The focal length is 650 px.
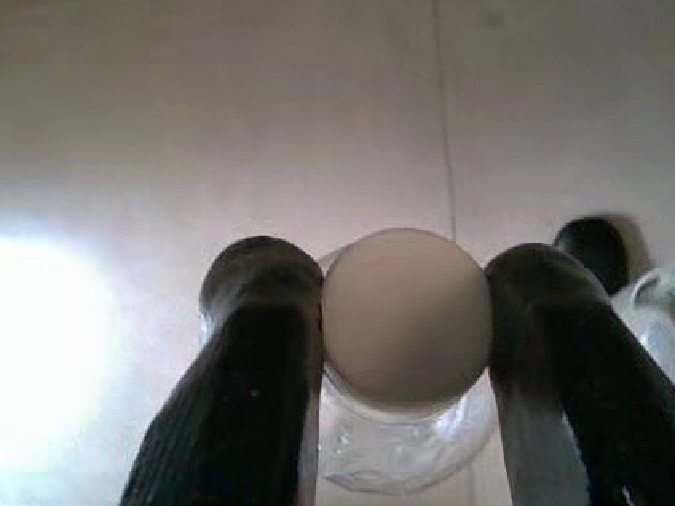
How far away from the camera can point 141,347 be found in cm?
75.2

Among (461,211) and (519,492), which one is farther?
(461,211)

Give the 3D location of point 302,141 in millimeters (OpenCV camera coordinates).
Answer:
(-36, -114, 664)

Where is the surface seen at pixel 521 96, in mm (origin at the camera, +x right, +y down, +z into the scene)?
(173, -148, 607)

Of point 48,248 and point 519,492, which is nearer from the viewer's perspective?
point 519,492

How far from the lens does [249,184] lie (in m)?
0.684

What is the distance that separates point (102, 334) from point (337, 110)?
0.376m

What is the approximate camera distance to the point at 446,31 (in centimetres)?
61.7

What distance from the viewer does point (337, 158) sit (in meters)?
0.656

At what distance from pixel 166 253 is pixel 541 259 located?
2.205 ft

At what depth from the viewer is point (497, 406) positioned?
93 millimetres

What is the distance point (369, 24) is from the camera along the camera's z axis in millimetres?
637

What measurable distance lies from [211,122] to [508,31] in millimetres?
314

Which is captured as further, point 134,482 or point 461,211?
point 461,211

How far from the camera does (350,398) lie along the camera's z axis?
9.2 cm

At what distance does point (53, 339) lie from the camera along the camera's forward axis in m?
0.782

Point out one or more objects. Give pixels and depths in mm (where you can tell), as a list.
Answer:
- floor [161, 98]
- beige cap [406, 316]: 90 mm
- clear jar [406, 387]

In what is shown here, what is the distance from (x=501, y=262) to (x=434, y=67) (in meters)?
0.564
